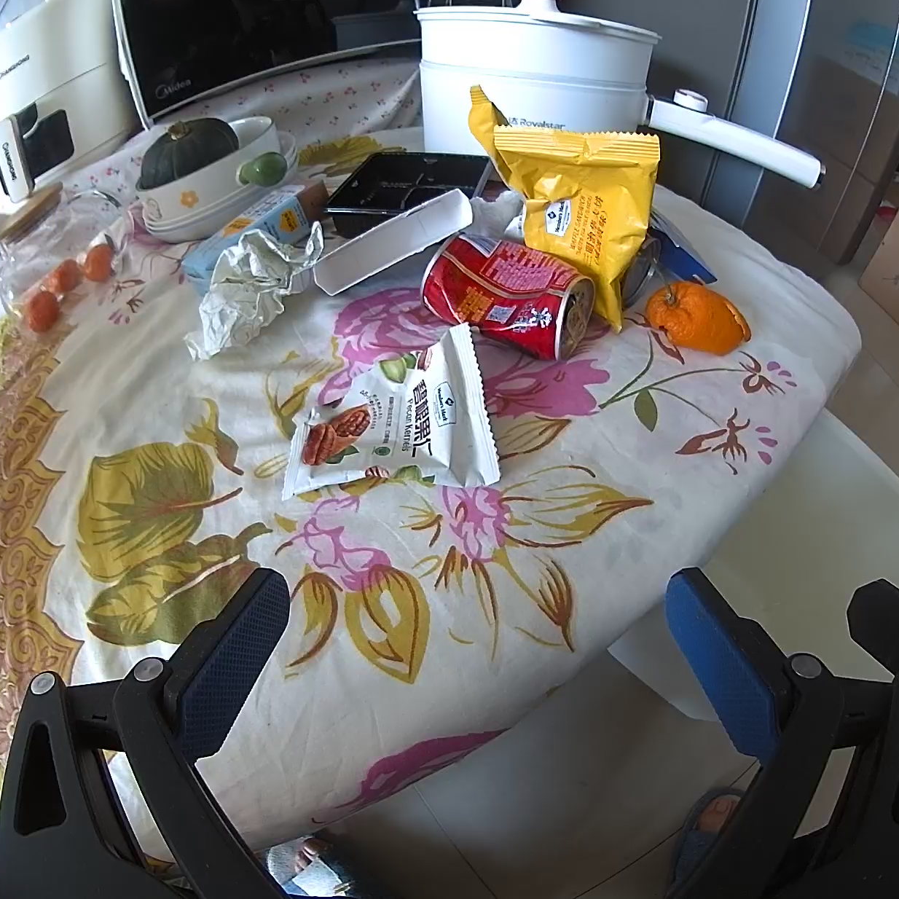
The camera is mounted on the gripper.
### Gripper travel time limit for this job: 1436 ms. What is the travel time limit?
The gripper travel time limit is 1436 ms.

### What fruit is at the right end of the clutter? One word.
Orange

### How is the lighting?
Soft daylight, fairly bright

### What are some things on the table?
Snack packets, red can, crumpled paper, black tray, white pot

